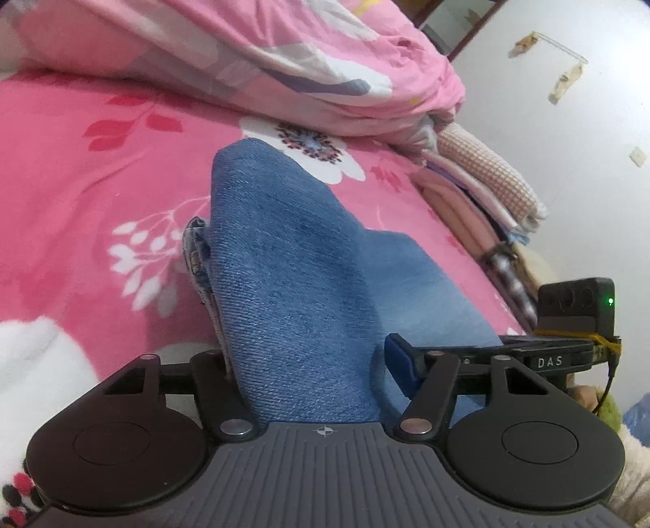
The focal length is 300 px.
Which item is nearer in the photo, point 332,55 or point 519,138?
point 332,55

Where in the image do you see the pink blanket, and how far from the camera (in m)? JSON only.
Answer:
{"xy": [101, 170], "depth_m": 0.185}

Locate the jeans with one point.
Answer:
(308, 292)

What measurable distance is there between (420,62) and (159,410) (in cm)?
83.5

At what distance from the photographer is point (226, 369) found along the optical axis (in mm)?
87

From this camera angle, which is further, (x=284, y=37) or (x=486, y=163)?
(x=486, y=163)

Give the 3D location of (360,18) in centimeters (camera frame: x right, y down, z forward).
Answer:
(7.0, -50.2, 45.9)

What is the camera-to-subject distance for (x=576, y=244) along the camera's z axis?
45.21 inches

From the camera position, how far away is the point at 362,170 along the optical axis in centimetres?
55.3

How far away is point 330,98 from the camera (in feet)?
1.451

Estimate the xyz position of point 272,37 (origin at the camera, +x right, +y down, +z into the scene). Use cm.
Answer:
(-6.9, -29.5, 30.4)

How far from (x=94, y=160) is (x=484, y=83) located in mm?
2193

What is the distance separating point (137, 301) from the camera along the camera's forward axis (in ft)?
0.477

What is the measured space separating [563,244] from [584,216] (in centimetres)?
19.9

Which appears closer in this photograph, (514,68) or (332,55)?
(332,55)

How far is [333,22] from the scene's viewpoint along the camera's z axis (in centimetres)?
41.0

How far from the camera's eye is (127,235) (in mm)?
168

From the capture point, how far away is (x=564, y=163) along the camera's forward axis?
119.7cm

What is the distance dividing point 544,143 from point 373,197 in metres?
1.522
